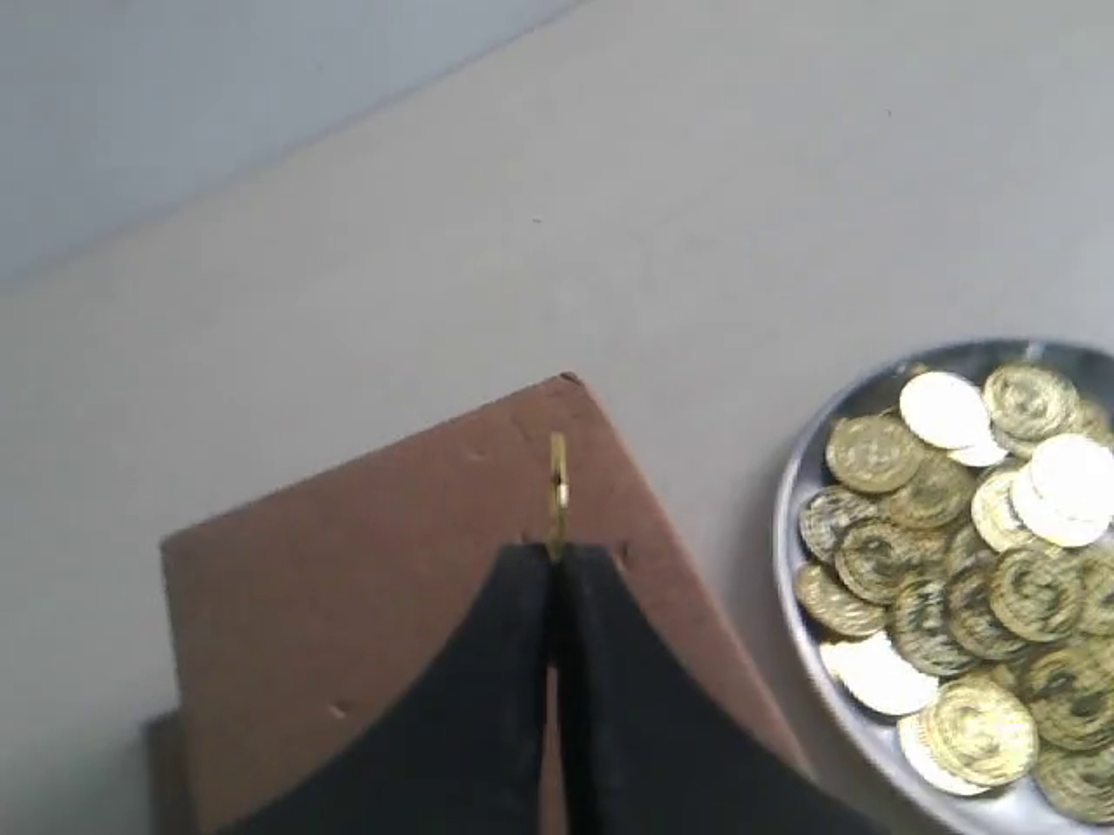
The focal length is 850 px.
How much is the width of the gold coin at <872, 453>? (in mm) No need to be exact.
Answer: Approx. 38 millimeters
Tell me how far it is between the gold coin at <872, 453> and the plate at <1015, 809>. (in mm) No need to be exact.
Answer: Approx. 132 millimeters
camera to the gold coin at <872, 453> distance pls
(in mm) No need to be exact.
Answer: Approx. 351 millimeters
